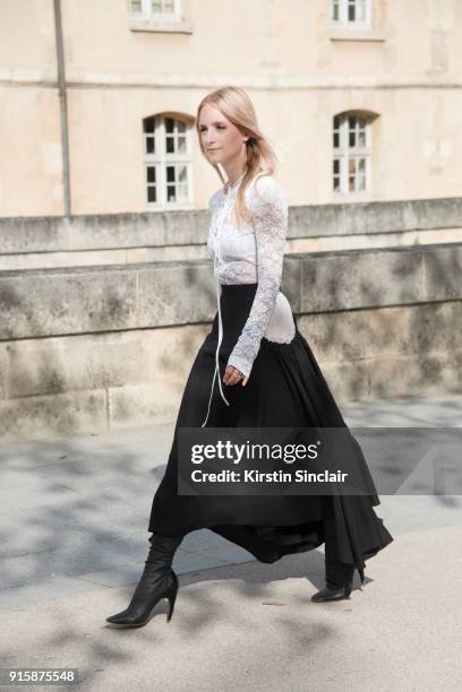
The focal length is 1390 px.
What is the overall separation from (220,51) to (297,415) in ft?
77.0

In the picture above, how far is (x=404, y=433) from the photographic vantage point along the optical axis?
8.38 meters

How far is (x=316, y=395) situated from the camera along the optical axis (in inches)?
197

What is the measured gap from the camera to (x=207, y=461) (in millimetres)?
4863

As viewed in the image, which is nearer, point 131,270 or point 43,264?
point 131,270

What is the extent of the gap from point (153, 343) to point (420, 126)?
23.2 m

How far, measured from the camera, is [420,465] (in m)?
7.48

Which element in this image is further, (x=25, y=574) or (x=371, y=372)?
(x=371, y=372)

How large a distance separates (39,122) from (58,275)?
17927 millimetres

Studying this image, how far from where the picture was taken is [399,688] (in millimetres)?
4137

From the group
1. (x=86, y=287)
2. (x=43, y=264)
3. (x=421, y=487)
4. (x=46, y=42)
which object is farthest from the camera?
(x=46, y=42)

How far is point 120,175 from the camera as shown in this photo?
26.8 meters

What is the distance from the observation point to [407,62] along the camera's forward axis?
99.3 feet

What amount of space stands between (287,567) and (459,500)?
142 centimetres

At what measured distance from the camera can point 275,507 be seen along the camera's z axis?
4.87 metres

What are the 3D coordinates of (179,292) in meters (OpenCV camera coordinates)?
(-0.32, -0.33, 8.62)

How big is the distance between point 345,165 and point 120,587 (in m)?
26.1

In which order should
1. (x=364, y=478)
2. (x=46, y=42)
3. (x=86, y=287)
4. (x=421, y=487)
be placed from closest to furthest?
(x=364, y=478) < (x=421, y=487) < (x=86, y=287) < (x=46, y=42)

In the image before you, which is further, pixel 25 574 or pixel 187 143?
pixel 187 143

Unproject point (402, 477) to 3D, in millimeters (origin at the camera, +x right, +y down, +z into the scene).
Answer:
(888, 683, 7176)

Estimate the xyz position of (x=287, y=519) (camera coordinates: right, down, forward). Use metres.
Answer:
(0.20, 0.61, 4.89)

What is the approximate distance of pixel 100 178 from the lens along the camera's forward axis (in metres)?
26.4

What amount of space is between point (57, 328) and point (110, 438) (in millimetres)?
727
